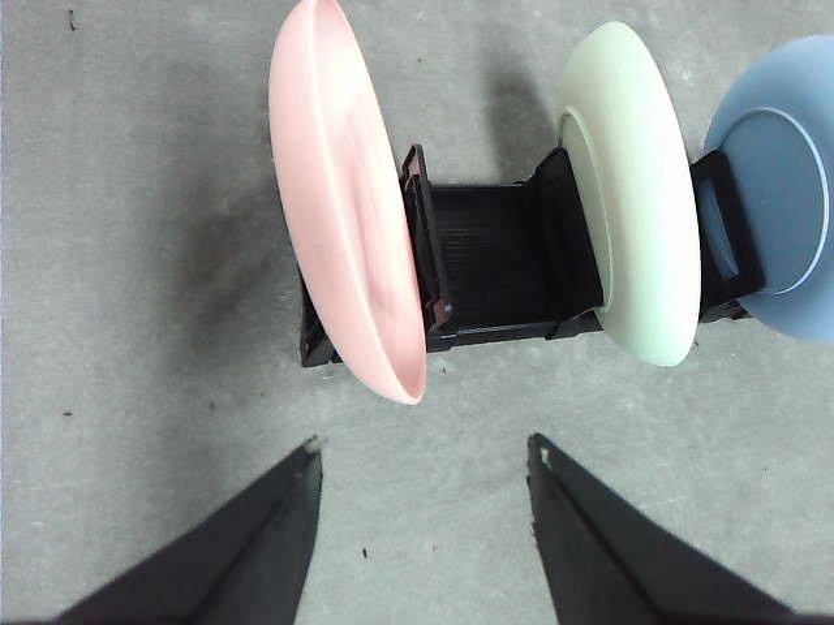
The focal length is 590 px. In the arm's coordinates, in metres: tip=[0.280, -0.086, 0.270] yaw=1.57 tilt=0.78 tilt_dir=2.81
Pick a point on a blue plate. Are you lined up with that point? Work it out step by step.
Blue plate: at (772, 129)
Spot straight below the gripper: (301, 515)
Offset right in the image ≈ 0.261 m
Offset up in the image ≈ 0.225 m
Image right, in the arm's axes = (cos(yaw), sin(yaw)) = (cos(1.57), sin(1.57)) = (0.001, 1.000)
Image up, in the arm's axes = (-sin(yaw), cos(yaw)) = (-1.000, 0.001)
Move = offset right × image right + offset up × image up = 0.261 × (0.001, 1.000) + 0.225 × (-1.000, 0.001) = (-0.225, 0.261) m
New position = tip + move = (0.280, -0.086) + (-0.225, 0.261) = (0.055, 0.175) m
Length of the move = √((-0.225)² + 0.261²) = 0.345 m
Lined up (within 0.02 m)? 0.345 ≥ 0.02, so no
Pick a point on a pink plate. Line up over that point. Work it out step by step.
Pink plate: at (331, 149)
Spot straight below the gripper: (301, 515)
Offset right in the image ≈ -0.018 m (as if seen from straight overhead; perspective puts the point's pixel right of the landing spot)
Offset up in the image ≈ 0.114 m
Image right, in the arm's axes = (cos(yaw), sin(yaw)) = (cos(1.57), sin(1.57)) = (0.001, 1.000)
Image up, in the arm's axes = (-sin(yaw), cos(yaw)) = (-1.000, 0.001)
Move = offset right × image right + offset up × image up = -0.018 × (0.001, 1.000) + 0.114 × (-1.000, 0.001) = (-0.114, -0.018) m
New position = tip + move = (0.280, -0.086) + (-0.114, -0.018) = (0.166, -0.104) m
Length of the move = √((-0.114)² + (-0.018)²) = 0.115 m
Lined up to begin with (within 0.02 m)? 0.115 ≥ 0.02, so no
